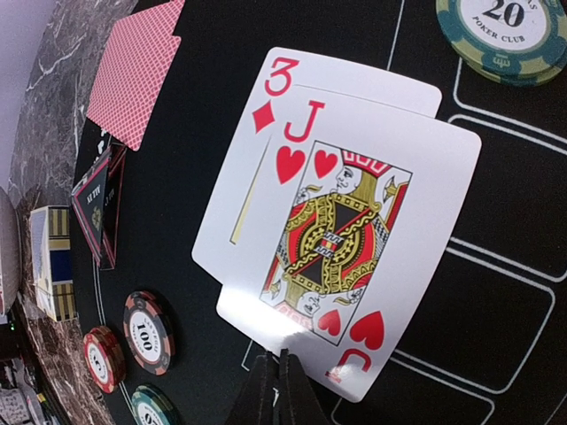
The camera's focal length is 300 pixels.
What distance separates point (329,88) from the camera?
8.9 cm or so.
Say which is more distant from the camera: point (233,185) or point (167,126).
I think point (167,126).
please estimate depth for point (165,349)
About 12.1 cm from the camera.
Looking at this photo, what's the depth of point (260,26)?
It's 10.3 cm away.
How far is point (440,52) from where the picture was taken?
The depth is 7.0 cm.
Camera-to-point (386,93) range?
Depth: 7.9 cm.
